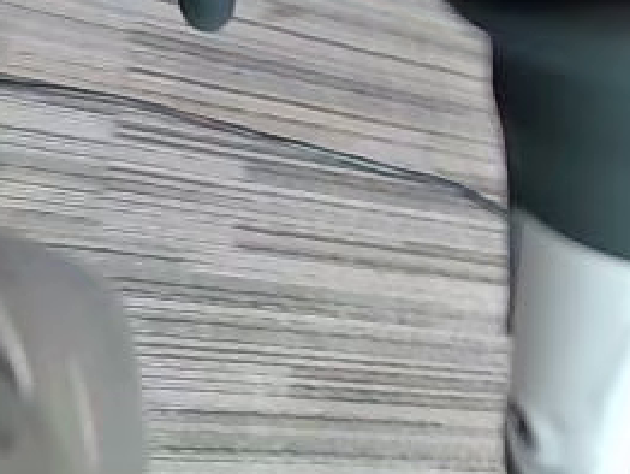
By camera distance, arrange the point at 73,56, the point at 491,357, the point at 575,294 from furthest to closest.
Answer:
the point at 491,357 > the point at 73,56 > the point at 575,294

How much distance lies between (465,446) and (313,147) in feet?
0.98

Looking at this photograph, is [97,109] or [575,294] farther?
[97,109]

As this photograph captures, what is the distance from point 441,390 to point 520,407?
0.59 metres

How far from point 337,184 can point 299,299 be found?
0.11 meters

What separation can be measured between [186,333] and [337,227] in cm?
15.9

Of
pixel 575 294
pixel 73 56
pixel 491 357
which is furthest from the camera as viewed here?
pixel 491 357

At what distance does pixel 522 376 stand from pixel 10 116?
0.51m

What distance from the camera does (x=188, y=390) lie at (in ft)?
1.92

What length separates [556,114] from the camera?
0.218 ft

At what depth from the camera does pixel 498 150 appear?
0.71 m

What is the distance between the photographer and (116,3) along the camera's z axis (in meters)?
0.56

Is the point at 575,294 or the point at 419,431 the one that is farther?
the point at 419,431

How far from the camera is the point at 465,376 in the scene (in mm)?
692

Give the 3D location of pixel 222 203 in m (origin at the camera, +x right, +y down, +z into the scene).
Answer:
(-0.077, -0.029, 0.599)

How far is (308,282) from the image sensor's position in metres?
0.63

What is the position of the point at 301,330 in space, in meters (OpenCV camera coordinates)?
(-0.012, 0.076, 0.627)

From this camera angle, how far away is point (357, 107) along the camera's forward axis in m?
0.65

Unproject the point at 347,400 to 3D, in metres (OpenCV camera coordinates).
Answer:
(0.026, 0.135, 0.643)

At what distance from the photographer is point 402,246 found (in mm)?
668

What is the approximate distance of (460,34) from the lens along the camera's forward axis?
2.305 ft

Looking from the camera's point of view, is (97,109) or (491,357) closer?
(97,109)

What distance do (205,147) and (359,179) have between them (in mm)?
145
